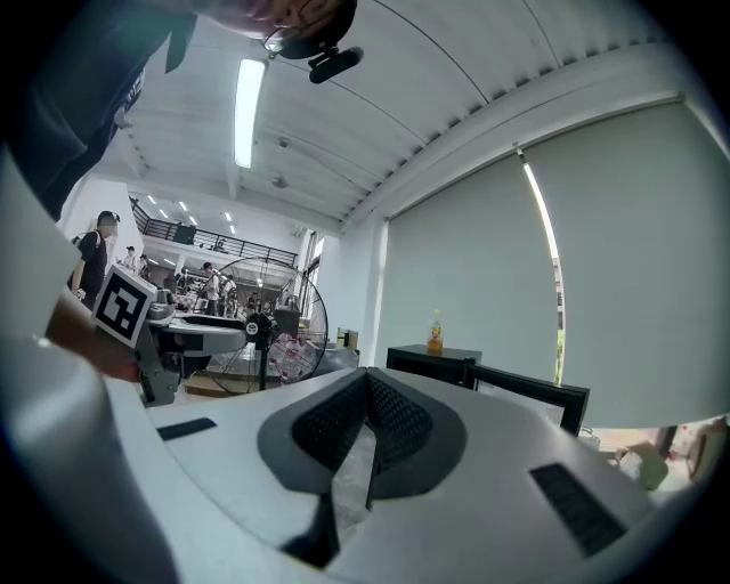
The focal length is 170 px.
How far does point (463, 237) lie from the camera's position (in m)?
1.434

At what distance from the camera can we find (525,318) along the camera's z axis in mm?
906

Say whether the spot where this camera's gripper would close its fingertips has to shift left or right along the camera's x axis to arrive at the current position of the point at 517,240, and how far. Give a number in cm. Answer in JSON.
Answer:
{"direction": "right", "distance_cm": 111.5}

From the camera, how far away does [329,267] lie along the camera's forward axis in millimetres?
3812

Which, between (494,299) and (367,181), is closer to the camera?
(494,299)

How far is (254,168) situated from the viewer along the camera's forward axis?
2035mm

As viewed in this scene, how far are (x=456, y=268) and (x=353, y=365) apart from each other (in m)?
1.590

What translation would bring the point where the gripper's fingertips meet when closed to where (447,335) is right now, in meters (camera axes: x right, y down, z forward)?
(0.714, 0.393, 1.307)

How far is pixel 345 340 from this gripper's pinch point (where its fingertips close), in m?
2.344

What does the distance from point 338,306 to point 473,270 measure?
7.377 ft

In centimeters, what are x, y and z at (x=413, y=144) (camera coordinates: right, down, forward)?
(50.9, -159.3, 157.2)

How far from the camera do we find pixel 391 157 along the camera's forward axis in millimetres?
1825

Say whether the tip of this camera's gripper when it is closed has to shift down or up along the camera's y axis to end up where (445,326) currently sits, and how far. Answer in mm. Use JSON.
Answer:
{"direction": "down", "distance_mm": 318}

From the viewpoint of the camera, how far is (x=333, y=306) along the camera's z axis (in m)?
3.180

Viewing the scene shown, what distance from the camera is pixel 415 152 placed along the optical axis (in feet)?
5.521

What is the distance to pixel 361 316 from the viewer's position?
7.478ft

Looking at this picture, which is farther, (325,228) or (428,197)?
(325,228)

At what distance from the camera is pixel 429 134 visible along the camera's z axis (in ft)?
4.593

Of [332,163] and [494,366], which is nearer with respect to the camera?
[494,366]

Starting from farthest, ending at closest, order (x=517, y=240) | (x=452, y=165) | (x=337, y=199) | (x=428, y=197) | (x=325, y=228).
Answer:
(x=325, y=228), (x=337, y=199), (x=428, y=197), (x=452, y=165), (x=517, y=240)

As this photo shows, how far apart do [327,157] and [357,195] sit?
2.773ft

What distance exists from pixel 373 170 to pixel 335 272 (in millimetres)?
1984

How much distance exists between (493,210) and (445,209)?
0.547 metres

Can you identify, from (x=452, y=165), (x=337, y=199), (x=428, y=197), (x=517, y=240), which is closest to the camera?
(x=517, y=240)

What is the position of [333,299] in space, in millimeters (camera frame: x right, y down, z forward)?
(-664, 261, 3247)

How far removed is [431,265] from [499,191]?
949 mm

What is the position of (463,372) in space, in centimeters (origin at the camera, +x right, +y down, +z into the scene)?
(35.5, 32.2, 54.9)
